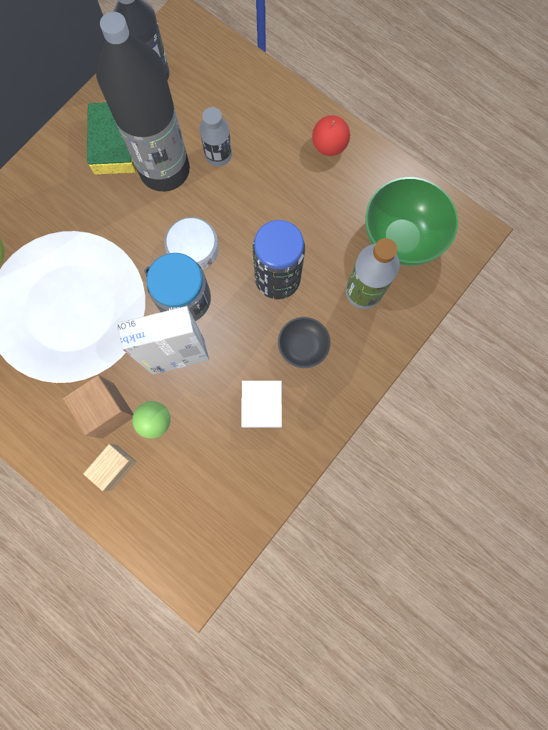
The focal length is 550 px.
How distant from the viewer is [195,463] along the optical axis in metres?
0.847

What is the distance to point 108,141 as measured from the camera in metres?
0.910

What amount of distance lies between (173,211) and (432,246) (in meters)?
0.436

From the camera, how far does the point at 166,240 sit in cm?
87.9

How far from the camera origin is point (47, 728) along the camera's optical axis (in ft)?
5.024

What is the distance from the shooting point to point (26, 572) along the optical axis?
161.0 centimetres

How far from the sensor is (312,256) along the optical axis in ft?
2.993

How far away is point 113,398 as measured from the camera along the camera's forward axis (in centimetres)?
78.4

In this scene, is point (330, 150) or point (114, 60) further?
point (330, 150)

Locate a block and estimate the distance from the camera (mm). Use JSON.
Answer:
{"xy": [109, 468], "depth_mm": 797}

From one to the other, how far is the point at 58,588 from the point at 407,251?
1384 millimetres

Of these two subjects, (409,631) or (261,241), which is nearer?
(261,241)

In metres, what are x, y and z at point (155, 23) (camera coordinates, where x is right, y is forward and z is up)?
(-0.186, 0.863, 0.540)

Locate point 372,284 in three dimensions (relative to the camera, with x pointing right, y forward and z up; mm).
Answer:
(141, 780, 115)

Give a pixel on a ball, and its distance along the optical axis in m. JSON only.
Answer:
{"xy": [151, 419], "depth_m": 0.803}

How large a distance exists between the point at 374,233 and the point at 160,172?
1.179 ft

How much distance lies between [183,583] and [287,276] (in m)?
0.479

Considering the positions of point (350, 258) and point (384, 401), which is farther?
point (384, 401)

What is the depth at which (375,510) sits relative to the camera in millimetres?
1649
